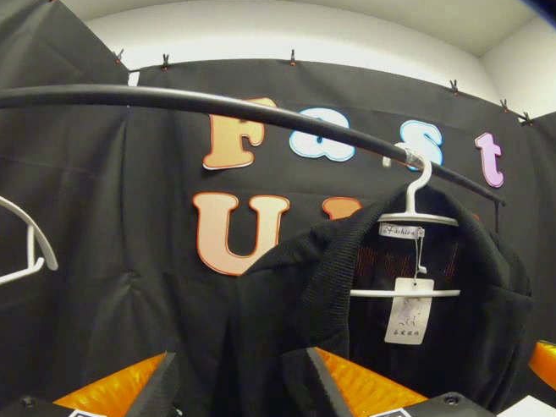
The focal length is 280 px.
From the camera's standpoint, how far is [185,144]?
98.4 cm

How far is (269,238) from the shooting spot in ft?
2.932

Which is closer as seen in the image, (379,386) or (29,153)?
(379,386)

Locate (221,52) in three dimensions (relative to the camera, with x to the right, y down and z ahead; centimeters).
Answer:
(-24.9, -90.0, 112.3)

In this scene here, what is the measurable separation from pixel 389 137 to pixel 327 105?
281mm

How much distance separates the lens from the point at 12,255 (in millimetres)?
469

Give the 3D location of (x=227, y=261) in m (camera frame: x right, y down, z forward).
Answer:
(-0.173, 0.208, 0.897)

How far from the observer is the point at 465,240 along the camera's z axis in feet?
0.810

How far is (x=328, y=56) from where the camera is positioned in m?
1.117

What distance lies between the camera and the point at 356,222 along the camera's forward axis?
0.865 ft

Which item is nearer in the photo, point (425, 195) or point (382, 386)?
point (382, 386)

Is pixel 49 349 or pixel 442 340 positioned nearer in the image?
pixel 442 340

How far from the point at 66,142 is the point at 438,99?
1.500 meters

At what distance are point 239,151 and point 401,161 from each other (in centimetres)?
75.6

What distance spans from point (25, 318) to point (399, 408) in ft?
2.892

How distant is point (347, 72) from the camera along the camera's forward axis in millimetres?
1049

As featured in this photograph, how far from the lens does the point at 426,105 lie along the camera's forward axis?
0.980 meters
